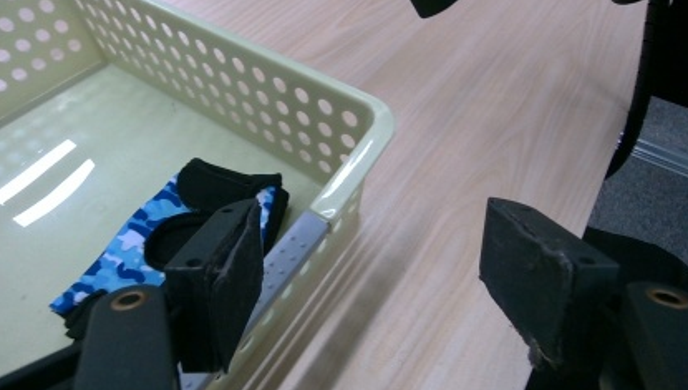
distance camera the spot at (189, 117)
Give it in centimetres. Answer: roughly 27.4 centimeters
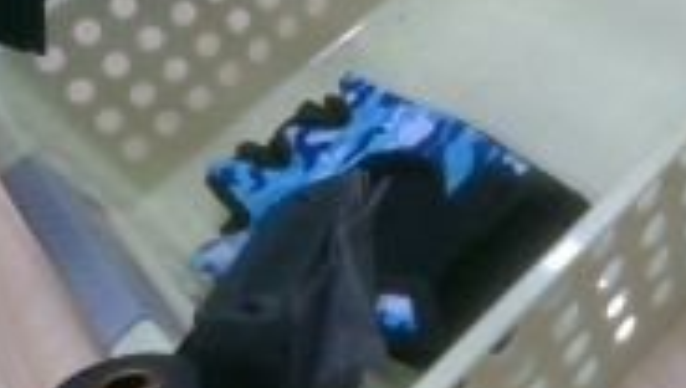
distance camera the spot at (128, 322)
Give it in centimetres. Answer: roughly 19.0 centimeters
